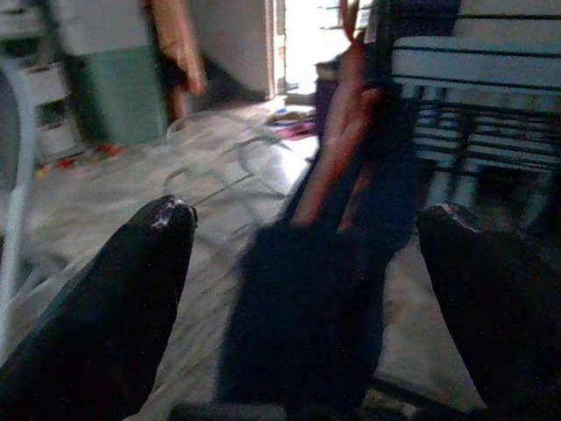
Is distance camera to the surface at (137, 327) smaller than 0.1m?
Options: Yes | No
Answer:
Yes
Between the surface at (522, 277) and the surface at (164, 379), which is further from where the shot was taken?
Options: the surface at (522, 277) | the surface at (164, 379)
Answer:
the surface at (164, 379)
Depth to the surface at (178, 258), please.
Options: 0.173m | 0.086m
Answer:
0.086m
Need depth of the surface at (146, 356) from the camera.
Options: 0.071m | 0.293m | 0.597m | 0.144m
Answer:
0.071m
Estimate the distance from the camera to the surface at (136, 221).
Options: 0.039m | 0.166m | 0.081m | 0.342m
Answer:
0.081m
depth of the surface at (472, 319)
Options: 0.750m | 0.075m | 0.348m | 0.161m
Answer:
0.075m
